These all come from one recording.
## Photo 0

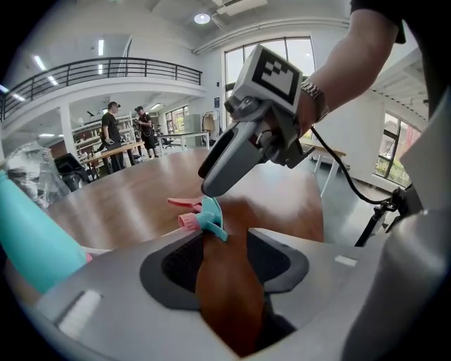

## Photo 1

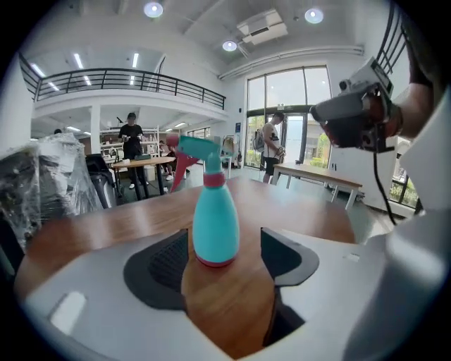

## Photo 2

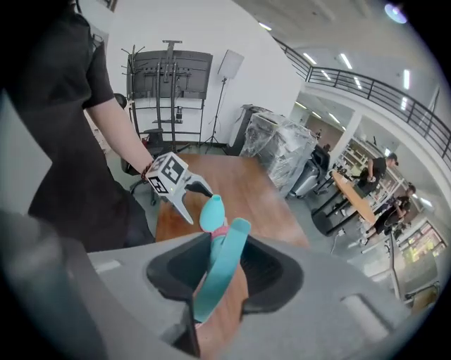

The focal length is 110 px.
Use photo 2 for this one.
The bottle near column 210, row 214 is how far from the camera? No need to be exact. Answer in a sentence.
Along the camera's viewing axis, the bottle near column 210, row 214 is 11 inches out.
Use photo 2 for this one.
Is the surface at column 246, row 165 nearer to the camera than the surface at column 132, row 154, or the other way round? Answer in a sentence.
Between the surface at column 246, row 165 and the surface at column 132, row 154, the nearer to the camera turns out to be the surface at column 132, row 154.
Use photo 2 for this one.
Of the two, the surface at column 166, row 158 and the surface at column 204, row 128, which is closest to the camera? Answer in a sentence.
Between the surface at column 166, row 158 and the surface at column 204, row 128, the one closer to the camera is the surface at column 166, row 158.
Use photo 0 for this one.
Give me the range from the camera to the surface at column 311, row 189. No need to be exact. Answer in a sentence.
The depth of the surface at column 311, row 189 is 8 inches.
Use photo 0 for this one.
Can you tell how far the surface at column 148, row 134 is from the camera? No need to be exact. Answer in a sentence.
The picture puts the surface at column 148, row 134 at a depth of 100 inches.
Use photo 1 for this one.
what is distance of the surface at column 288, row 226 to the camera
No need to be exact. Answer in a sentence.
The camera's distance to the surface at column 288, row 226 comes out to 9 inches.
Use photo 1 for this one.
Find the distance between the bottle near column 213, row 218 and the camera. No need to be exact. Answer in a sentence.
The camera's distance to the bottle near column 213, row 218 comes out to 5 inches.
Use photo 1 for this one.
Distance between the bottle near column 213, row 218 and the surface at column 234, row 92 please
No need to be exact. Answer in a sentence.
A straight line from the bottle near column 213, row 218 to the surface at column 234, row 92 would be 225 inches long.
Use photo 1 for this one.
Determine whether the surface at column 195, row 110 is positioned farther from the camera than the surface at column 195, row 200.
yes
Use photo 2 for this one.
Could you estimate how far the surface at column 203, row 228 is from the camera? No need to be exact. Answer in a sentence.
The estimated depth of the surface at column 203, row 228 from the camera is 12 inches.
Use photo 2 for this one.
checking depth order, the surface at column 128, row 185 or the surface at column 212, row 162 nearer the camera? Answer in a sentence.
Out of the surface at column 128, row 185 and the surface at column 212, row 162, closest to the camera is the surface at column 212, row 162.
